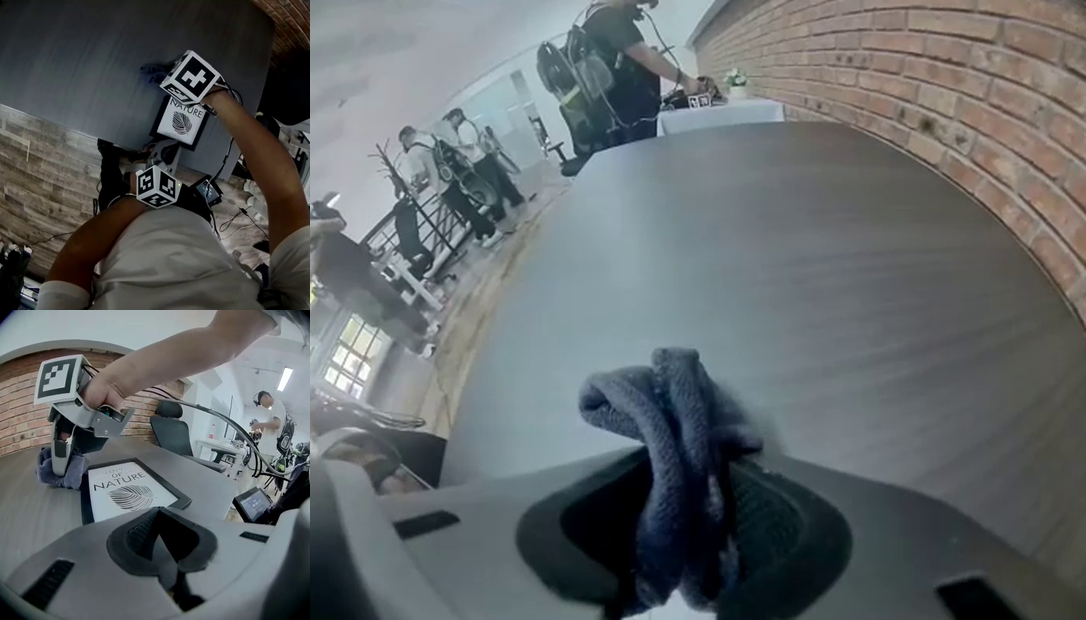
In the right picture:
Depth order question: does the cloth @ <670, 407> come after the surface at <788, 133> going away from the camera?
No
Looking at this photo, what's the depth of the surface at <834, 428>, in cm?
Approx. 12.1cm
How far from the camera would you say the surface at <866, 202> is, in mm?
Approx. 271mm
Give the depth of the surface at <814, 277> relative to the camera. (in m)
Approx. 0.196m
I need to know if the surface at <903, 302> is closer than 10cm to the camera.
No
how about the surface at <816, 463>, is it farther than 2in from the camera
Yes
